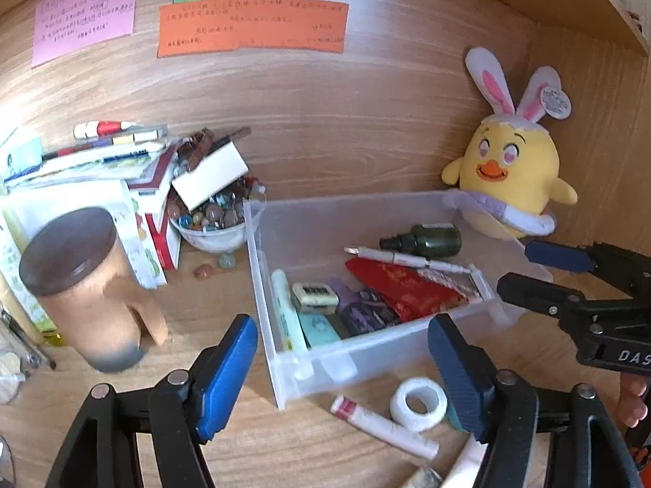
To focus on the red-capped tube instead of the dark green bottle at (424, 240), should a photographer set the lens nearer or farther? nearer
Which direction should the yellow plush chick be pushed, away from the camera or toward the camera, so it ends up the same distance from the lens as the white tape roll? toward the camera
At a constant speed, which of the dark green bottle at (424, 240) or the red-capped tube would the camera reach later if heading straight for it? the dark green bottle
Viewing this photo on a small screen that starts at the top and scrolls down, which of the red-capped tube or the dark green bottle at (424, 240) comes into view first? the dark green bottle
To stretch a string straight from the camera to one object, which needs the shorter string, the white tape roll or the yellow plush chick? the white tape roll
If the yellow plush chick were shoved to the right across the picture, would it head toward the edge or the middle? the edge
